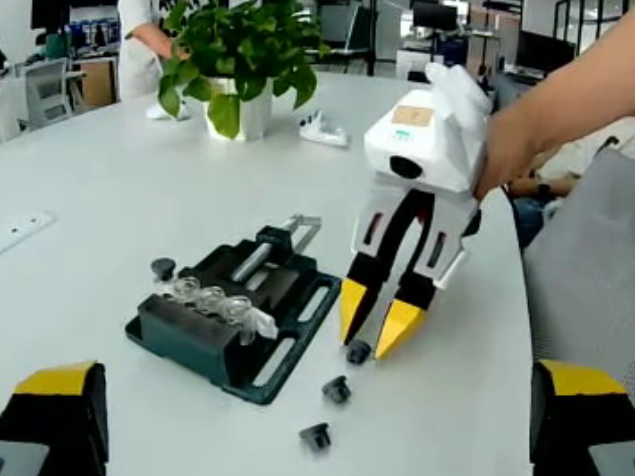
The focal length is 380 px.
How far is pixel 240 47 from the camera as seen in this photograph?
0.605 m

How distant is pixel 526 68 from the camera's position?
2.631 m

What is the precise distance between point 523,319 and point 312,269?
0.673 feet

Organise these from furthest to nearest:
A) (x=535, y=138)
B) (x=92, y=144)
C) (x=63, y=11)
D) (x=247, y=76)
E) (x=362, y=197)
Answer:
1. (x=63, y=11)
2. (x=92, y=144)
3. (x=247, y=76)
4. (x=362, y=197)
5. (x=535, y=138)

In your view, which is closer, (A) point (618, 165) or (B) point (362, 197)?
(A) point (618, 165)

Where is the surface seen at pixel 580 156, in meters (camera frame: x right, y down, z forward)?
(0.860, -0.245, 0.995)

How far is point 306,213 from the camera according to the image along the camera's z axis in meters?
0.475

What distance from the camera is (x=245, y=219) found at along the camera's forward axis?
0.458 metres

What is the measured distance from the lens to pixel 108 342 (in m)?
0.266

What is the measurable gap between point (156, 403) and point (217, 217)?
0.272 meters

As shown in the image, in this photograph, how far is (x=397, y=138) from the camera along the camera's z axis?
220 mm

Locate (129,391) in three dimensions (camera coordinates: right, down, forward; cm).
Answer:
(-13.2, 11.1, 22.9)

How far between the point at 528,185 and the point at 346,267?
0.928 metres

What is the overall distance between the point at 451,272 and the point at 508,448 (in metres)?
0.133

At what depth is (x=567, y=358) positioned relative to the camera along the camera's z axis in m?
0.265

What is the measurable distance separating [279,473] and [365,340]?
0.130 metres

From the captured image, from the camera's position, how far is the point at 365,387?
25.2cm

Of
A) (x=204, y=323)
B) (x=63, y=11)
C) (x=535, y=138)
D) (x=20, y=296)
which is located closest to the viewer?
(x=204, y=323)

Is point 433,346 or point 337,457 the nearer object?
point 337,457

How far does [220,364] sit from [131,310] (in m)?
0.126

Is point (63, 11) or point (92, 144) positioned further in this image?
point (63, 11)

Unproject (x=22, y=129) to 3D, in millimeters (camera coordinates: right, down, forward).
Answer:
(-864, -295, 821)

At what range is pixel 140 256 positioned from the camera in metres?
0.374
